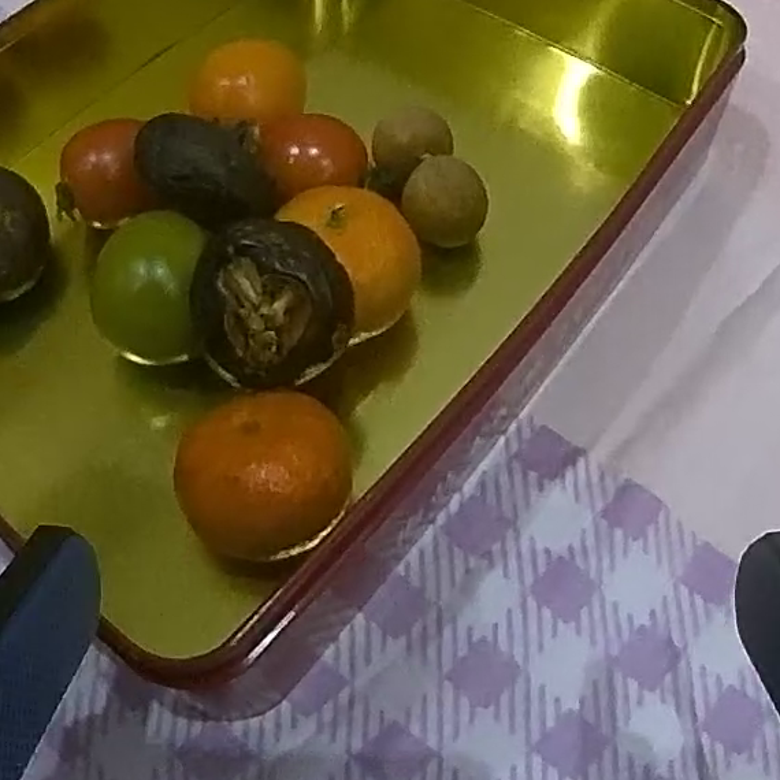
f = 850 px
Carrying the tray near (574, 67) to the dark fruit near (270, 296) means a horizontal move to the left in the frame.
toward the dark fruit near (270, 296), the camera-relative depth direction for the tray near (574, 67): closer
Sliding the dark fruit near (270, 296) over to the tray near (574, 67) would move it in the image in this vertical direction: up.
